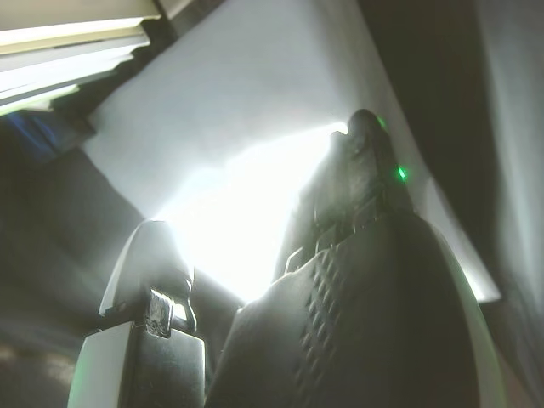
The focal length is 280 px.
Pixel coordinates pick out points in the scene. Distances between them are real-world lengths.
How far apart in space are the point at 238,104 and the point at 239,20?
8.4cm

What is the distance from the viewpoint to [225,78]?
1.055 feet

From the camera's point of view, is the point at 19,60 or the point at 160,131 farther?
the point at 160,131

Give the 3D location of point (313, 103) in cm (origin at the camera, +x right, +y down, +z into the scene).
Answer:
(2.5, -12.9, 31.7)

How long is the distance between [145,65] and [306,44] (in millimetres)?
197

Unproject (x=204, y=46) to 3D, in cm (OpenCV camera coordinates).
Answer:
(-9.6, -18.9, 30.8)

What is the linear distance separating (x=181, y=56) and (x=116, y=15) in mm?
132

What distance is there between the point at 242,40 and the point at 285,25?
0.158ft

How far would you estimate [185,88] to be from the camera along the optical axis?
33.9cm

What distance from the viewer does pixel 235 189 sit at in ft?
1.324

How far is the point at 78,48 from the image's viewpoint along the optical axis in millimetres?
190

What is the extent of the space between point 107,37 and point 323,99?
205mm

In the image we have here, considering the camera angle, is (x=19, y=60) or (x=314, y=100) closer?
(x=19, y=60)

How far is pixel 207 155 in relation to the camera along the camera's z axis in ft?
1.258

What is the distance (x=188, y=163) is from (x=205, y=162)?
0.027 meters

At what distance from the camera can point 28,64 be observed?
16.4cm

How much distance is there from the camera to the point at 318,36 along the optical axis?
0.285 meters

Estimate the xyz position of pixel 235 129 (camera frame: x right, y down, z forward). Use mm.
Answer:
(-71, -111, 353)

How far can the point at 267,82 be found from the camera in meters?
0.313

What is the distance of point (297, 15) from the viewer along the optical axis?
0.275 meters
